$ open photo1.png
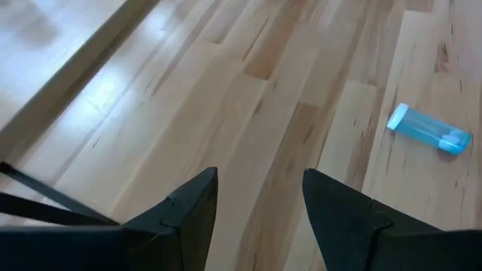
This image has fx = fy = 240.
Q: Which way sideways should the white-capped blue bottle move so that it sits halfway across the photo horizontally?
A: Left
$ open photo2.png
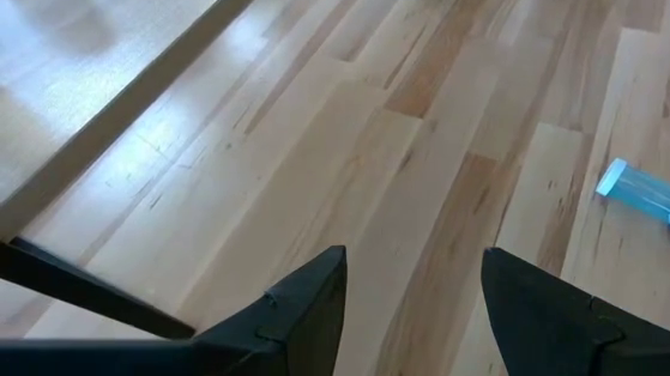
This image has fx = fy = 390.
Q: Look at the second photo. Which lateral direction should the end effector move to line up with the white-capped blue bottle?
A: Right
